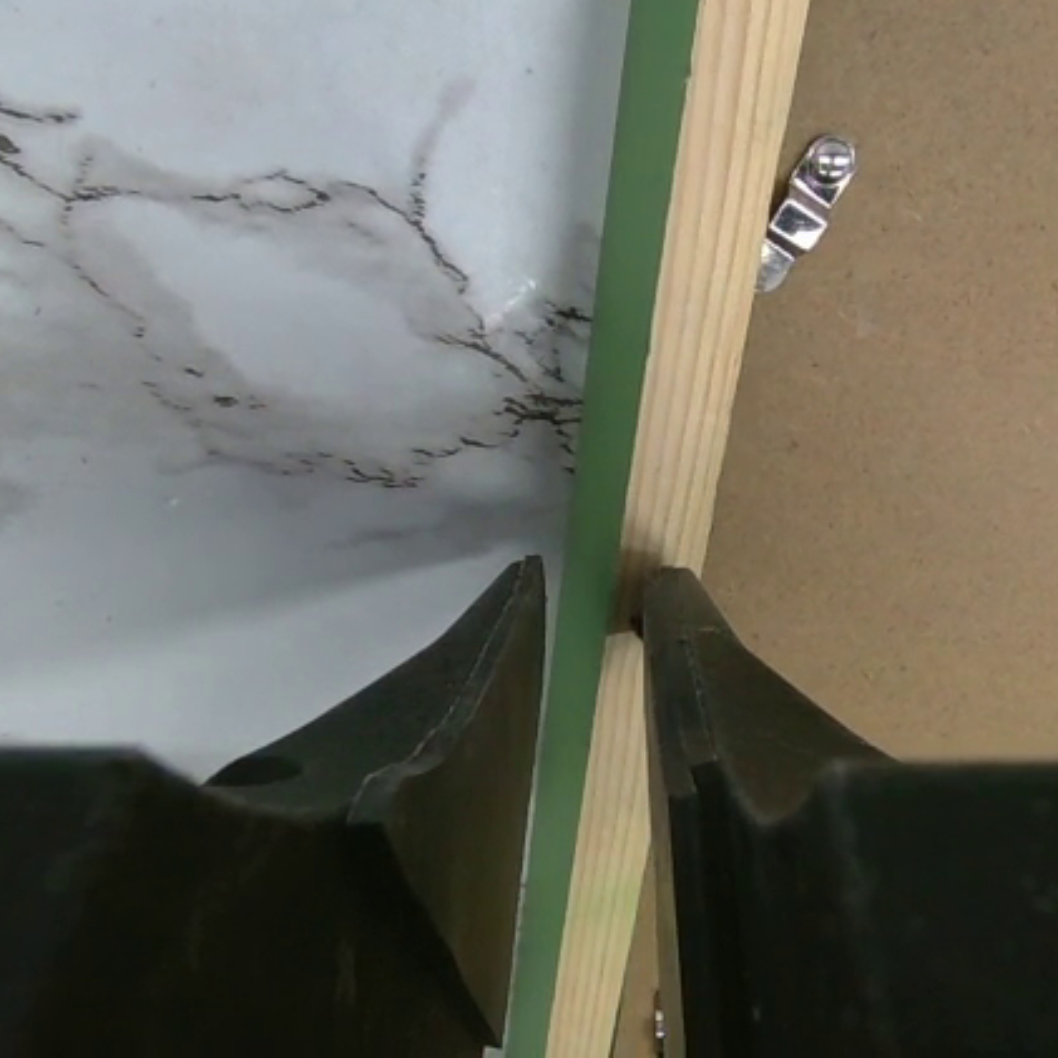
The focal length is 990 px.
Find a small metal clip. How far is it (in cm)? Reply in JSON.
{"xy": [828, 164], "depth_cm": 15.5}
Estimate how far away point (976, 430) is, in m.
0.193
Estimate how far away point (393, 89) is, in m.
0.124
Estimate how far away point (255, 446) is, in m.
0.137
